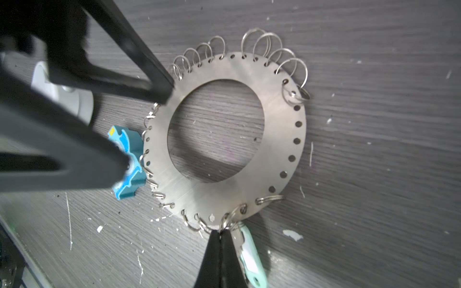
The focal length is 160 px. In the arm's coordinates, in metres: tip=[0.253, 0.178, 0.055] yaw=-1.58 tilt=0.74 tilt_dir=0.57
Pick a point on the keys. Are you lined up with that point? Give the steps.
Keys: at (245, 249)
Spot straight below the gripper: (227, 229)
Error right in the image ≈ 0.008 m
Error up in the image ≈ -0.014 m
Image right, in the arm's axes = (cos(yaw), sin(yaw)) = (cos(-1.58), sin(-1.58)) = (-0.009, -1.000)
Image up, in the arm's axes = (-sin(yaw), cos(yaw)) = (1.000, -0.009)
Move = error right × image right + error up × image up = 0.008 × (-0.009, -1.000) + (-0.014) × (1.000, -0.009) = (-0.014, -0.008) m
Goal = tip + move = (0.253, 0.178) + (-0.014, -0.008) = (0.239, 0.170) m
Length of the move = √((-0.014)² + (-0.008)²) = 0.016 m
Lined up (within 0.02 m)? 0.016 < 0.02, so yes
